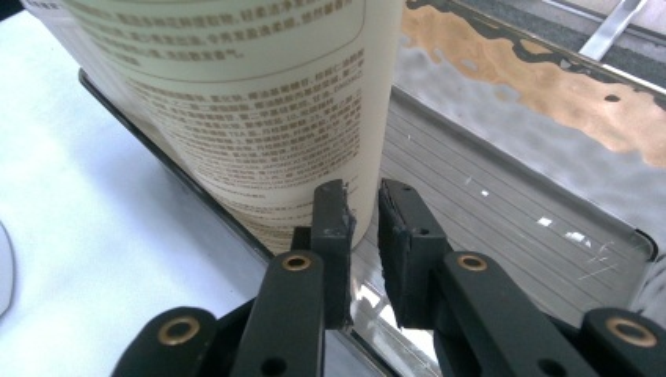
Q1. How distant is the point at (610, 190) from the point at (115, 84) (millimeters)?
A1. around 239 millimeters

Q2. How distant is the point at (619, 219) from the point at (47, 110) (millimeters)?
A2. around 380 millimeters

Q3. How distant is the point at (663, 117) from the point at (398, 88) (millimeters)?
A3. around 141 millimeters

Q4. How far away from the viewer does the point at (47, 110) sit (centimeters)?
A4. around 24.9 centimeters

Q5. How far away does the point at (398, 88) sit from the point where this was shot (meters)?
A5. around 0.240 meters

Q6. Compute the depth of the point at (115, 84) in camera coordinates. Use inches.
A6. around 5.1 inches

